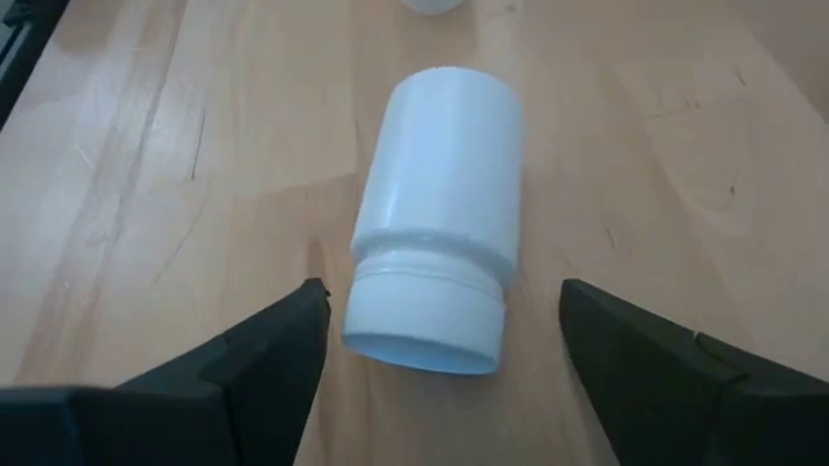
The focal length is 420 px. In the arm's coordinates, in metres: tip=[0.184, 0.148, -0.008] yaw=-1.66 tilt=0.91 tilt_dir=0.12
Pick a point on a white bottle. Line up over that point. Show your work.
White bottle: pixel (438, 220)
Spot straight below the gripper: (452, 302)
Offset right in the picture ~ 0.002 m
Offset up in the picture ~ 0.006 m
Picture right, in the arm's axes = (cos(yaw), sin(yaw)) = (cos(-1.66), sin(-1.66)) = (-0.089, -0.996)
Picture up, in the arm's axes = (-sin(yaw), cos(yaw)) = (0.996, -0.089)
Move = offset right * picture right + offset up * picture up = 0.002 * (-0.089, -0.996) + 0.006 * (0.996, -0.089) = (0.006, -0.003) m
Target = tip + move = (0.184, 0.148) + (0.006, -0.003) = (0.190, 0.145) m
Length of the move = sqrt(0.006**2 + (-0.003)**2) = 0.007 m
Lined up before moving (within 0.02 m)? 0.007 < 0.02, so yes
